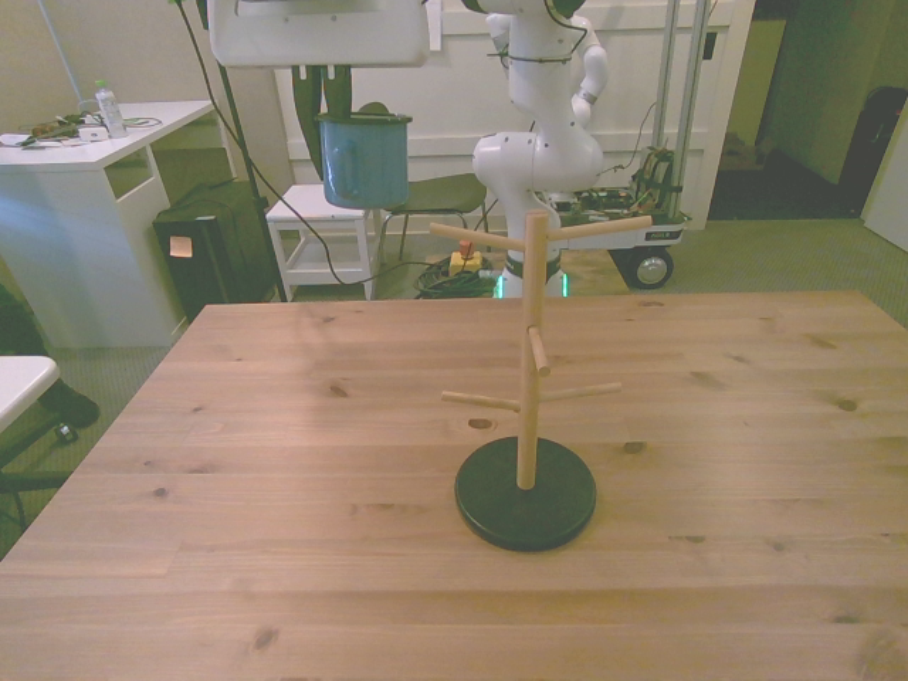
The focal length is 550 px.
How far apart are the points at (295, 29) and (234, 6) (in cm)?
6.2
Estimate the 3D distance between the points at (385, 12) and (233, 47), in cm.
14.6
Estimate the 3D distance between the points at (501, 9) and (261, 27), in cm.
50.9
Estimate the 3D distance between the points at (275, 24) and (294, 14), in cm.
2.0
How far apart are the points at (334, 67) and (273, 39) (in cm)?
5.8
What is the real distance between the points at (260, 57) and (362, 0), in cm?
10.7
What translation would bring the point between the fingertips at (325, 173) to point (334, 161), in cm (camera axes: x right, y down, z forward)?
1.0, -1.0, -0.7
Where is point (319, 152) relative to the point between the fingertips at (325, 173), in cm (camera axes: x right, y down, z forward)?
-0.2, -1.6, -1.3
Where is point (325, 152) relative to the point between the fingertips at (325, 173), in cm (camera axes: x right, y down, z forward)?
0.4, -1.5, -1.8
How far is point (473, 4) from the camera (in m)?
0.871
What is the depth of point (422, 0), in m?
0.464
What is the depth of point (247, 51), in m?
0.494
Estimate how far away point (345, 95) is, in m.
0.513
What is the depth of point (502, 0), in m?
0.838
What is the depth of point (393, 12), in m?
0.458
